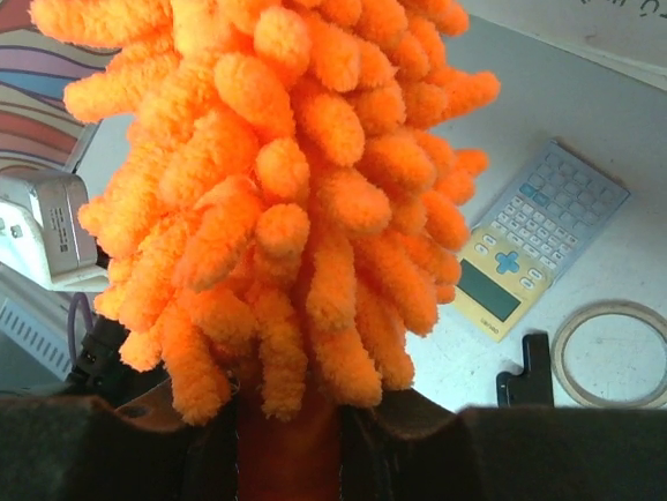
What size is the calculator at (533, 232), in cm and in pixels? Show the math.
Real size ≈ 15.7 cm
Opposite edges: (465, 314), (589, 165)
Apparent size = √((589 - 465)² + (314 - 165)²) = 194 px
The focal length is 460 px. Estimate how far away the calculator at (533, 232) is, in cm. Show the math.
Depth = focal length · real size / apparent size = 460 · 15.7 / 194 = 37.2 cm
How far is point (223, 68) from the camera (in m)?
0.074
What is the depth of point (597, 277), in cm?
38.2
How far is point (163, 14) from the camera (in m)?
0.081
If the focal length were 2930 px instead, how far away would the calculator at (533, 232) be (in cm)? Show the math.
Depth = focal length · real size / apparent size = 2930 · 15.7 / 194 = 237.1 cm
